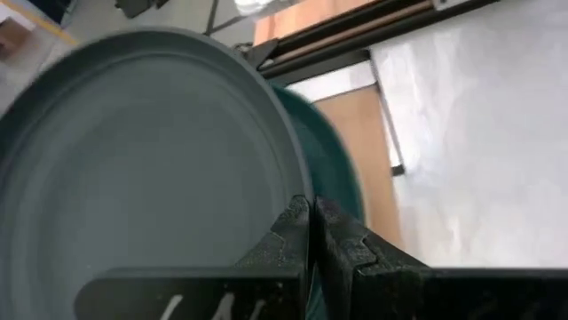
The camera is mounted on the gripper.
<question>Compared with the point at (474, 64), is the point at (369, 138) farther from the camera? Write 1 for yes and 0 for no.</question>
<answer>0</answer>
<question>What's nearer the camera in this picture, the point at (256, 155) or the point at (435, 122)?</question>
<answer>The point at (256, 155)</answer>
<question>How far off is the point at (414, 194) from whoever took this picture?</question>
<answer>27.4 cm</answer>
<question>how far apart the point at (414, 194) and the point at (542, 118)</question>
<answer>12.5 cm</answer>
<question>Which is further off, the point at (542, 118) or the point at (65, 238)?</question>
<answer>The point at (542, 118)</answer>
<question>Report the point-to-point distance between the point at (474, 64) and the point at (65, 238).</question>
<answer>37.6 cm</answer>
